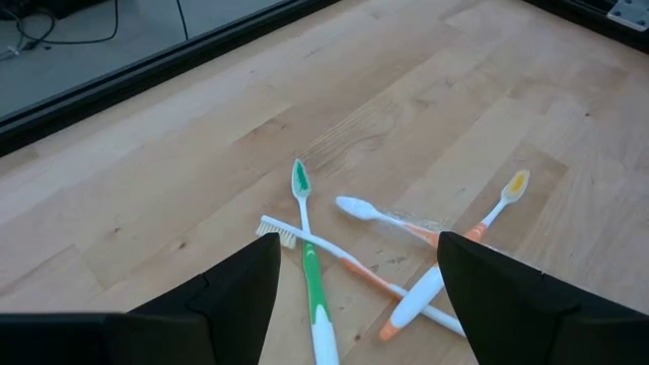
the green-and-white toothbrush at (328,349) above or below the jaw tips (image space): below
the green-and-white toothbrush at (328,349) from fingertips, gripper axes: 1cm left, then 11cm down, then 6cm forward
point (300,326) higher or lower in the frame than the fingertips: lower
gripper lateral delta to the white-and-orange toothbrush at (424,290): 5cm right
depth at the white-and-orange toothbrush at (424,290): 22cm
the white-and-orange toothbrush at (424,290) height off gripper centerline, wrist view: 9cm down
